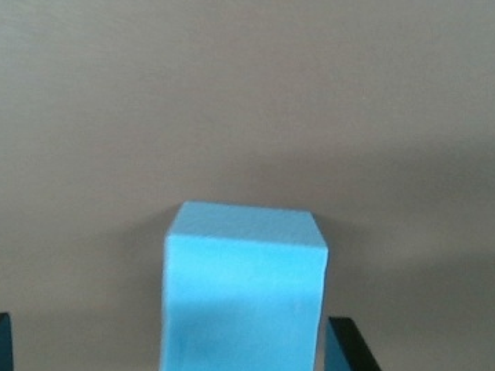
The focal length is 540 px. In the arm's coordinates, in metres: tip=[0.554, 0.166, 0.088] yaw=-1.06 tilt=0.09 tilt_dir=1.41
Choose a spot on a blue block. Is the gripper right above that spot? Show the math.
Blue block: at (243, 306)
Where the gripper would land: (184, 295)
Offset right in the picture ≈ 0.021 m
Offset up in the picture ≈ -0.004 m
Picture right, in the arm's axes = (cos(yaw), sin(yaw)) = (cos(-1.06), sin(-1.06)) = (0.489, -0.872)
Picture up, in the arm's axes = (-sin(yaw), cos(yaw)) = (0.872, 0.489)
Move = offset right × picture right + offset up × picture up = 0.021 × (0.489, -0.872) + (-0.004) × (0.872, 0.489) = (0.007, -0.020) m
New position = tip + move = (0.554, 0.166) + (0.007, -0.020) = (0.561, 0.146) m
Length of the move = √(0.007² + (-0.020)²) = 0.021 m
Lined up (within 0.02 m)? 0.021 ≥ 0.02, so no
